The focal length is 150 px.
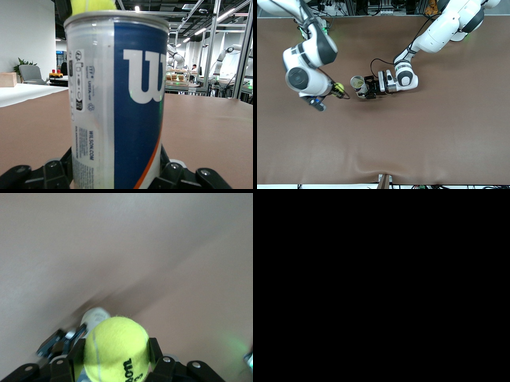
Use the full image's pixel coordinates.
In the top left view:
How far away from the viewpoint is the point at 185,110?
2.319ft

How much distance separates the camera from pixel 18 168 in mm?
101

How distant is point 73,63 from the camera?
9.0cm

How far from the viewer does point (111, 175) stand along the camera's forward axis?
0.095 meters

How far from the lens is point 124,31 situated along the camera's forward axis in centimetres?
8.0

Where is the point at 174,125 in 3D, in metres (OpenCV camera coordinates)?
(0.156, 0.098, 0.513)

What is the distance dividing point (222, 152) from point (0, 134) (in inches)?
21.48

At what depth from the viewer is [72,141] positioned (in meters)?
0.107

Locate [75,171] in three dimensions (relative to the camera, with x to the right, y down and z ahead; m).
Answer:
(-0.037, 0.053, 0.108)

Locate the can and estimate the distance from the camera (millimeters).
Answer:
(119, 102), 88 millimeters

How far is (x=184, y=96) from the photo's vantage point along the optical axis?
1052mm

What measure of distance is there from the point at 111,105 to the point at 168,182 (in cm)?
5.5

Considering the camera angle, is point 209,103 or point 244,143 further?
point 209,103

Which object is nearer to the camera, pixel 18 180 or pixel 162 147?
pixel 18 180

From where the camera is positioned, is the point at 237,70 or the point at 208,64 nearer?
the point at 237,70

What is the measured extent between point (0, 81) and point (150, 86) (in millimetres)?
1377

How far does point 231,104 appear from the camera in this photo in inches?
34.29
